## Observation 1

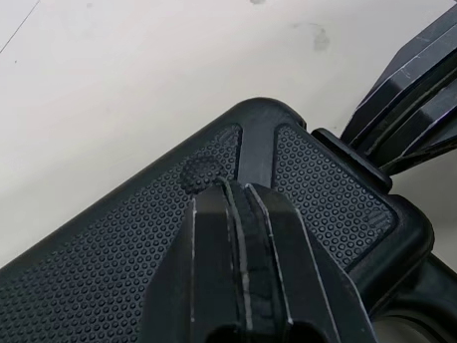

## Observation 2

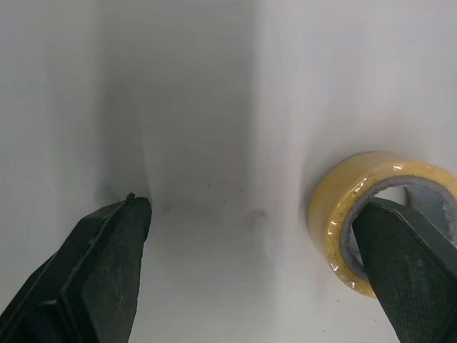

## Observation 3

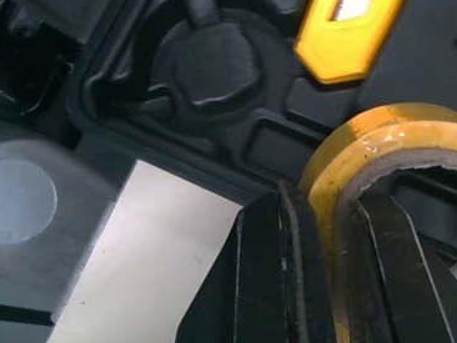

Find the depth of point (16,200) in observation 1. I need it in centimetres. 17.2 centimeters
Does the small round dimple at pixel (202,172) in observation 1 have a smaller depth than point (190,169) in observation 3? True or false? True
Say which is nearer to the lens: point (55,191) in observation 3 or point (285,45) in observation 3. Point (285,45) in observation 3
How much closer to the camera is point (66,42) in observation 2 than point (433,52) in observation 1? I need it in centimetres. 3.4 centimeters
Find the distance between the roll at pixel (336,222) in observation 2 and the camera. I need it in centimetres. 8.4 centimeters
